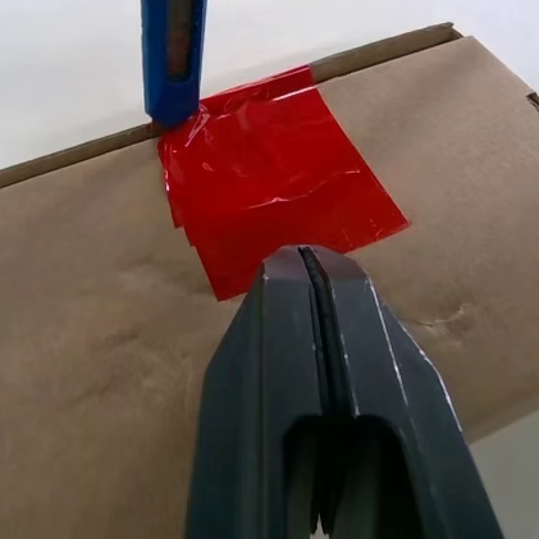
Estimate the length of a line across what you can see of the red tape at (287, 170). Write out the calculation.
Real span ~ 4.9 cm
Edge pixels: (173, 214), (353, 146)
Span in the image = sqrt((353 - 173)**2 + (214 - 146)**2) = 192 px
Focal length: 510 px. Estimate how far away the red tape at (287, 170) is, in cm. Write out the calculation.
Distance = focal length * real span / span in the image = 510 * 4.9 / 192 = 13.0 cm
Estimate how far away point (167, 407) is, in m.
0.09
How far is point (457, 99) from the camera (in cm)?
13.6
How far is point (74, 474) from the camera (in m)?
0.09
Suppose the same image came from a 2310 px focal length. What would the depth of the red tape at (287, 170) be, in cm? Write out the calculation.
Distance = focal length * real span / span in the image = 2310 * 4.9 / 192 = 59.0 cm
